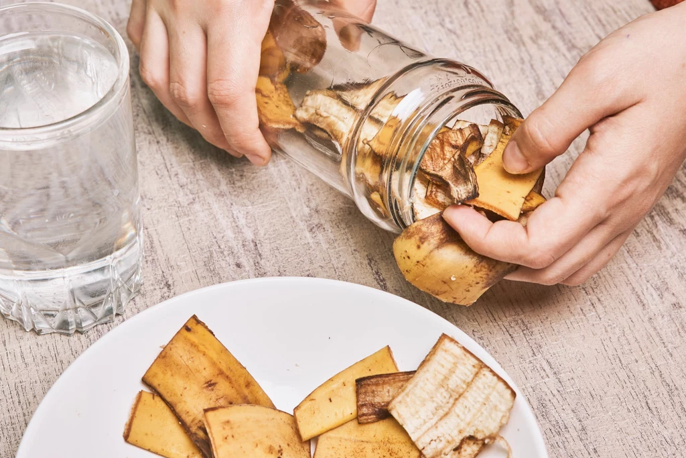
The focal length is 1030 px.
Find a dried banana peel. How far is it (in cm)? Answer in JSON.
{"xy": [445, 262], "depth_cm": 47.8}
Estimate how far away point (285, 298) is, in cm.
50.6
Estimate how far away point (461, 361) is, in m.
0.47
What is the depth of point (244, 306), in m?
0.50
